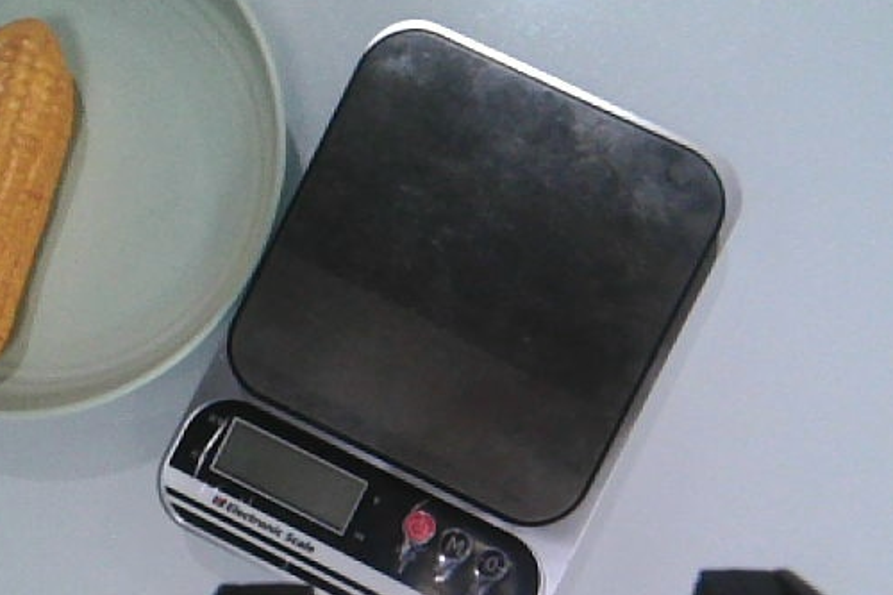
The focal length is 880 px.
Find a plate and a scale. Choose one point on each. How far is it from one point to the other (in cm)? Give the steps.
Plate: at (165, 208), depth ≈ 34.0 cm
Scale: at (475, 284), depth ≈ 30.2 cm
Gap in the image plane ≈ 12.5 cm
Depth gap = 34.0 − 30.2 = 3.8 cm
Total distance = √(gap in the image plane² + depth gap²) = √(12.5² + 3.8²) = 13.1 cm
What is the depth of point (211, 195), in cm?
33.8
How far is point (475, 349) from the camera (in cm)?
30.1
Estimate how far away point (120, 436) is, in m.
0.344
